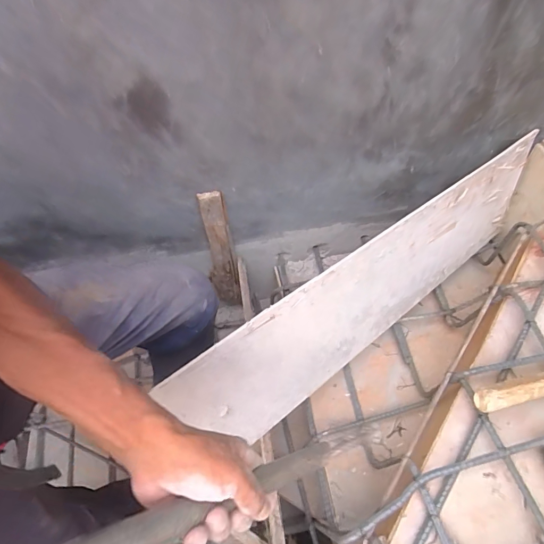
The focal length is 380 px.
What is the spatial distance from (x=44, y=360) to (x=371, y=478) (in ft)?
2.28

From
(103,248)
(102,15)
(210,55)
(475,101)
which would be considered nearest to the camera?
(102,15)

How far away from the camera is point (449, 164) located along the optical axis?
822 mm

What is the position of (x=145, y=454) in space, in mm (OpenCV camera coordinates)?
(-106, 153, 325)

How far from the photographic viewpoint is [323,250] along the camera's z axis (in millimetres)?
1047

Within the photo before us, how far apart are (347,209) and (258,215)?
21.9cm

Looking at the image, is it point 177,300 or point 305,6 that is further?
point 177,300

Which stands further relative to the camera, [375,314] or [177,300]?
[375,314]

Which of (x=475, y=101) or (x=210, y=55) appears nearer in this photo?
(x=210, y=55)

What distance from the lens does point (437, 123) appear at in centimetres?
72.7

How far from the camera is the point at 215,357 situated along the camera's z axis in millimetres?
578

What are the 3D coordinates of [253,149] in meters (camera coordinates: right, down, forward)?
(-0.034, -0.228, 0.701)

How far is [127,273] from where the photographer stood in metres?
0.58

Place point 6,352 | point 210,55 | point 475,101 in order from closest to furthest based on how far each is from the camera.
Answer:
point 6,352, point 210,55, point 475,101

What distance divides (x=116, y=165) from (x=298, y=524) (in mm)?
1020

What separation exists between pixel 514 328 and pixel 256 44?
0.67 metres

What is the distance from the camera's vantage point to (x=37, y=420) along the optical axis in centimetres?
118.0

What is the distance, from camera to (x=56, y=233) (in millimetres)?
800

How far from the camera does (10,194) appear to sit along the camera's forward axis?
2.334 feet

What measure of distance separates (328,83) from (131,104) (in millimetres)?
321

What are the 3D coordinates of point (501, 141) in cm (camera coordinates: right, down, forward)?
(47.7, -27.2, 78.8)

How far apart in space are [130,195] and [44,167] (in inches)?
5.86

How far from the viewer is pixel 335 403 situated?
0.86 m
